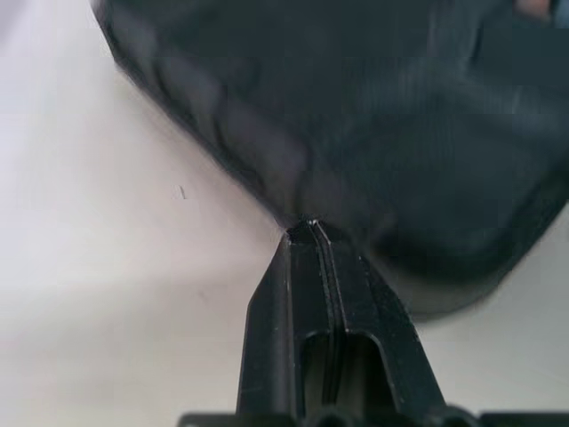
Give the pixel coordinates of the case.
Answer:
[373, 106]

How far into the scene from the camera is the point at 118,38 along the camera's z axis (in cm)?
16.7

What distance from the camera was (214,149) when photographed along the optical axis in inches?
5.52

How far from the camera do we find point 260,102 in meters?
0.120

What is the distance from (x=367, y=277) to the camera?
6.9cm

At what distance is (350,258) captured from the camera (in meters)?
0.072

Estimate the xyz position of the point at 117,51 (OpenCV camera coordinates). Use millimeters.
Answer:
(-82, -81, 173)

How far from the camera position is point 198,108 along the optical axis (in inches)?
5.40

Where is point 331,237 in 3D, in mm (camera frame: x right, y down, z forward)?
(11, 5, 79)

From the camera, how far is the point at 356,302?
63 millimetres

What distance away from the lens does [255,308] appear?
6.4 cm
